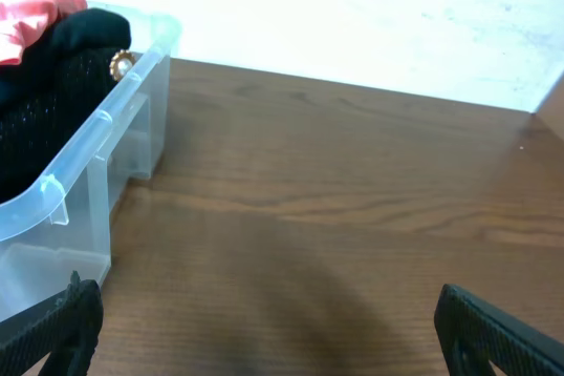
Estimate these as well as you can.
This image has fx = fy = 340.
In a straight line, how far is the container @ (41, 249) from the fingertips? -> 5.7 inches
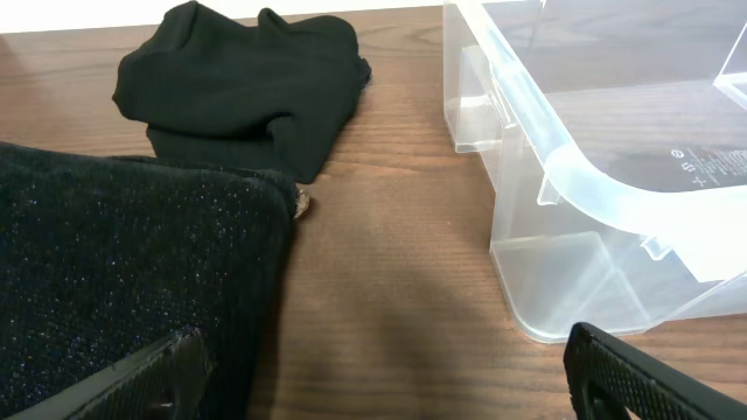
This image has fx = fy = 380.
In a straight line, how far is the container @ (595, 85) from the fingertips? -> 15.3 inches
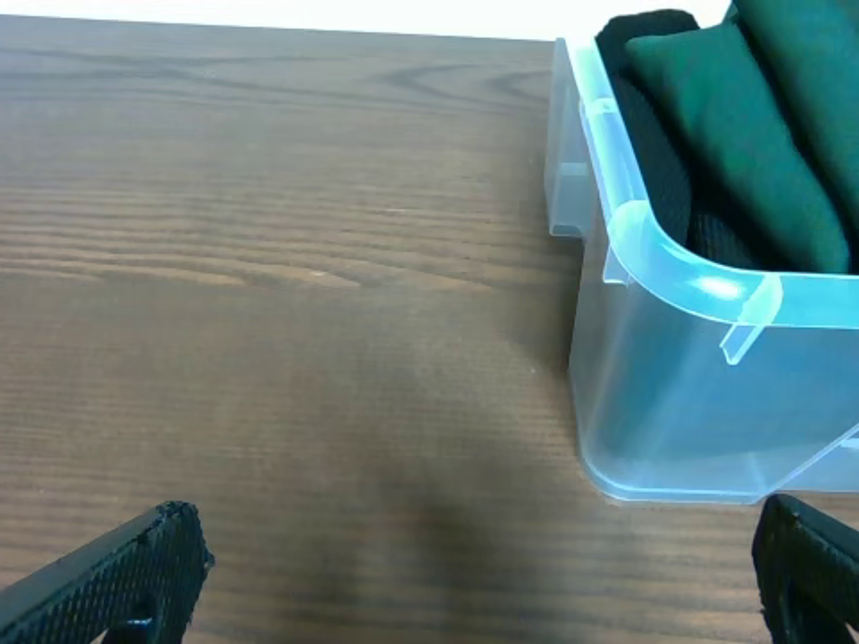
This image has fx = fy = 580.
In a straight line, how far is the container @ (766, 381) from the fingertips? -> 4.5 inches
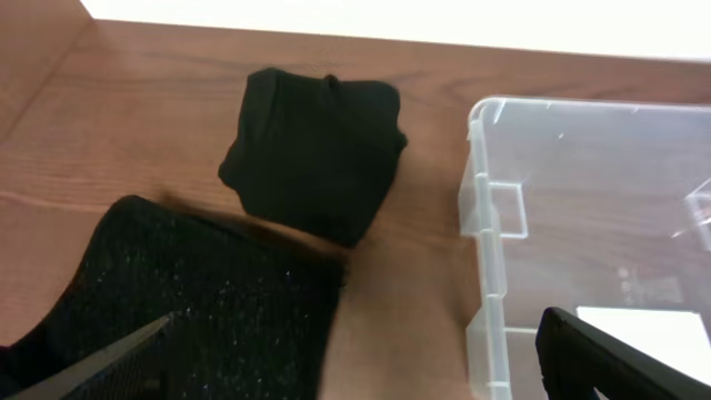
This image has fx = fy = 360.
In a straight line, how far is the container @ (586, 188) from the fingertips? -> 17.6 inches
